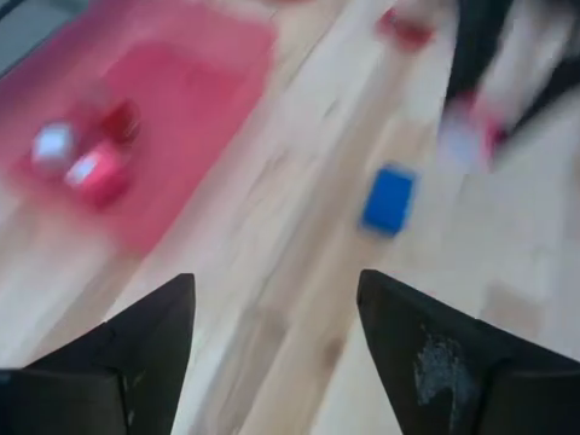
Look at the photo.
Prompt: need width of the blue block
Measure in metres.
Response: approx. 0.04 metres

